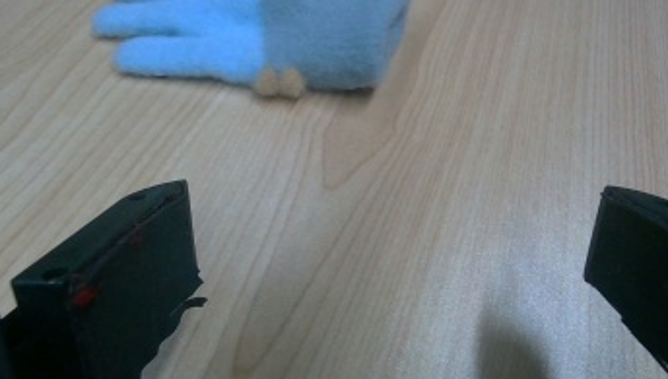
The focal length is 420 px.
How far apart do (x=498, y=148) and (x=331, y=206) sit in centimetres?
6.2

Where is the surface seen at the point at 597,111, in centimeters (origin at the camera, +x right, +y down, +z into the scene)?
(9.9, -2.9, 15.4)

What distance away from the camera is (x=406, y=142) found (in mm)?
145

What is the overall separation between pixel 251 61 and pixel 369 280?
92 mm

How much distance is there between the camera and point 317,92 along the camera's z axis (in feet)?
0.527

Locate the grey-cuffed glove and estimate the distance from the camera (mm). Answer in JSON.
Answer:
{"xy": [261, 24], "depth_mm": 163}

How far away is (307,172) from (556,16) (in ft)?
0.471

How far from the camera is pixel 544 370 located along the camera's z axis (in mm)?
102

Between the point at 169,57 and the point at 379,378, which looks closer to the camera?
the point at 379,378

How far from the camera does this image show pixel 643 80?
6.44 inches

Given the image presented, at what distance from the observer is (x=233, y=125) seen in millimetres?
151

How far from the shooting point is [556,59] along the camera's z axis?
6.75 inches

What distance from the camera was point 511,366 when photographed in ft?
0.337

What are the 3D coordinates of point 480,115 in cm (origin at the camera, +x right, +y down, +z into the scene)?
(5.4, -2.7, 15.3)

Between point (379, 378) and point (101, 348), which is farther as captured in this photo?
point (379, 378)

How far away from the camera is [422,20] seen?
188 mm

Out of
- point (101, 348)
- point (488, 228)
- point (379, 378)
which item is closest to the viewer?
point (101, 348)
